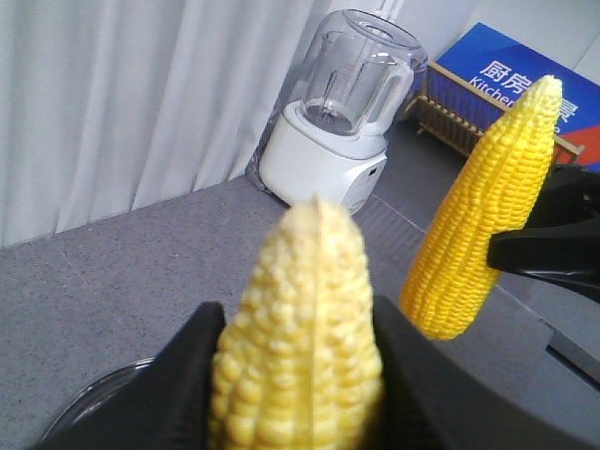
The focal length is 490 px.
point column 121, row 351 depth (from camera)	60.6 centimeters
point column 479, row 411 z-depth	7.2 centimeters
measured distance point column 319, row 213 to point column 316, row 352	2.8 centimeters
Euclidean point column 121, row 351–point column 303, row 375	57.6 centimeters
